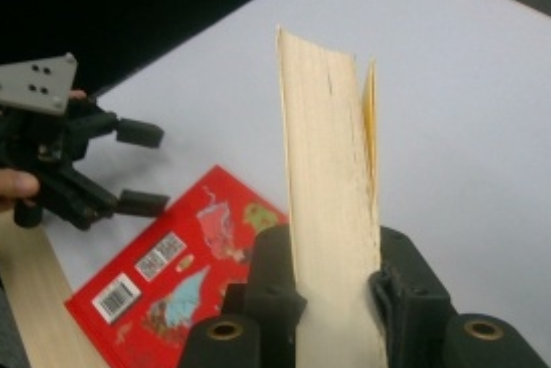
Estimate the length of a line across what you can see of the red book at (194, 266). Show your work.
Real span ≈ 17.4 cm
Endpoints: (100, 353), (266, 201)
Apparent span = √((266 - 100)² + (353 - 201)²) = 225 px
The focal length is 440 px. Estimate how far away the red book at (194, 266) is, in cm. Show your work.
Depth = focal length × real span / apparent span = 440 × 17.4 / 225 = 34.0 cm
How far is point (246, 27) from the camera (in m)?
0.502
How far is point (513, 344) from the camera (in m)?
0.066
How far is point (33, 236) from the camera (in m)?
0.430
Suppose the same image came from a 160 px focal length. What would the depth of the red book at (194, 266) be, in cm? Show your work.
Depth = focal length × real span / apparent span = 160 × 17.4 / 225 = 12.4 cm
